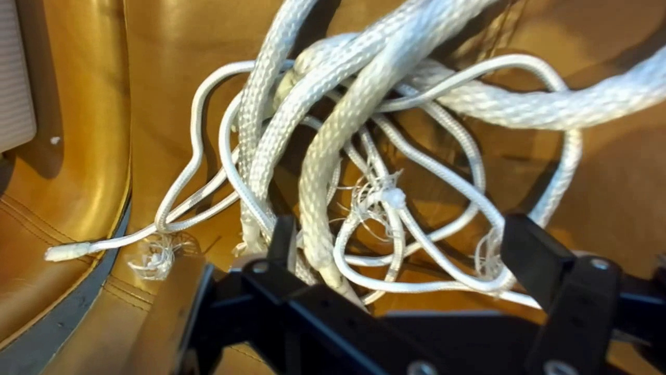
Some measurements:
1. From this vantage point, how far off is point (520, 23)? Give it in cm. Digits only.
18.6
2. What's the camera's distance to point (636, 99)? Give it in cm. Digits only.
17.1
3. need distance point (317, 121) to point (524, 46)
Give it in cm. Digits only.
11.6
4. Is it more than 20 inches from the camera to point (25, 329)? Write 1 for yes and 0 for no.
0
